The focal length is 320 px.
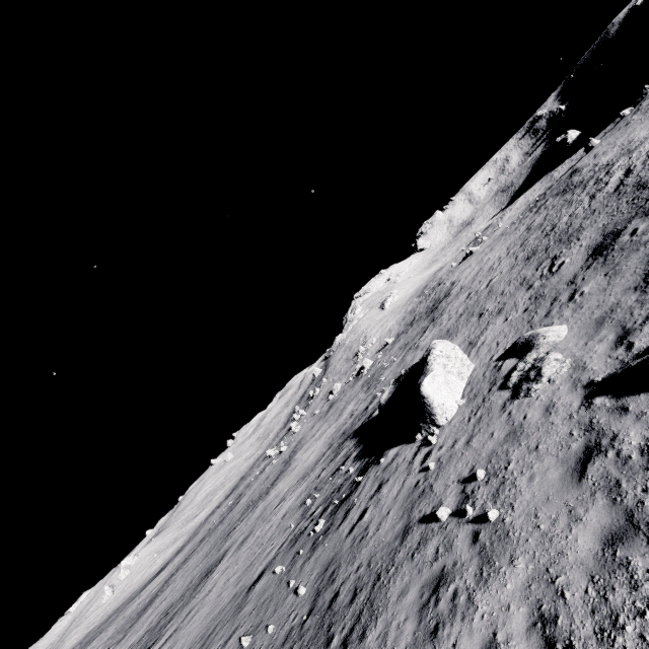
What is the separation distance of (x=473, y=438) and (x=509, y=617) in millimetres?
5681

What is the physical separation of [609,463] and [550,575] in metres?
2.34

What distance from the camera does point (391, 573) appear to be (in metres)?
8.42

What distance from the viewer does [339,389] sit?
198 feet

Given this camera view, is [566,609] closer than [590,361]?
Yes

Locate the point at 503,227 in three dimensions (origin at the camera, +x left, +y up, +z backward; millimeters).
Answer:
(-30801, 16666, -55844)

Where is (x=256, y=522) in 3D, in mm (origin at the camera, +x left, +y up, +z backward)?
(5666, -16409, -26859)

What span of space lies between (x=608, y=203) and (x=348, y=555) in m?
23.9

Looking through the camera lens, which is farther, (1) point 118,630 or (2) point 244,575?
(1) point 118,630

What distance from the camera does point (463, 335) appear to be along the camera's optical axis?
23219 mm

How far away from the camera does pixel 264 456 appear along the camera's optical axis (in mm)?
76688

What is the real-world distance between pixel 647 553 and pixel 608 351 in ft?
18.7

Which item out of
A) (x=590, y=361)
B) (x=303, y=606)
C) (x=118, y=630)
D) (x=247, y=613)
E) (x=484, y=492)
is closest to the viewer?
(x=484, y=492)

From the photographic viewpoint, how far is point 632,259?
11.8m

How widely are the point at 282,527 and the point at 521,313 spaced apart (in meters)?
18.5

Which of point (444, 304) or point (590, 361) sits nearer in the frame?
point (590, 361)

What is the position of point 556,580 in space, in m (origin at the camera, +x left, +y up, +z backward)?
(-3.69, -4.08, -5.17)

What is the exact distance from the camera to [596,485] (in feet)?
19.4

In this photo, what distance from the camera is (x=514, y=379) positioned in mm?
11281

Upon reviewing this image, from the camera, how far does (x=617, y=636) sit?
4.10 meters

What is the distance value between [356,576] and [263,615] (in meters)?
5.64

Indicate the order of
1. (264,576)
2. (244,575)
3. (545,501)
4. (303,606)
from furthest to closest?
(244,575) → (264,576) → (303,606) → (545,501)

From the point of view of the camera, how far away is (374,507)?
12211 millimetres
